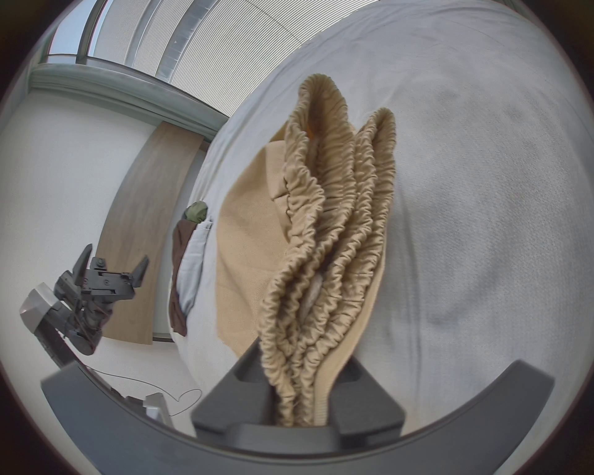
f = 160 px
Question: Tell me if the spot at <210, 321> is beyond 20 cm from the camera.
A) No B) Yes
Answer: B

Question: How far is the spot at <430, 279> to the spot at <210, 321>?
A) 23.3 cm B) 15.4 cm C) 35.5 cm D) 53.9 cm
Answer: C

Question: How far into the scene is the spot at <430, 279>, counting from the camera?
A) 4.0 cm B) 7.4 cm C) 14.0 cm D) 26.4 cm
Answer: B

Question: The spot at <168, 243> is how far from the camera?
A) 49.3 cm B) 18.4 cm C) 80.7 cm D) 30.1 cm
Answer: C

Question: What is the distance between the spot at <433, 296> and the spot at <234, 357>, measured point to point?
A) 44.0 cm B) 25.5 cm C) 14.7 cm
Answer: B

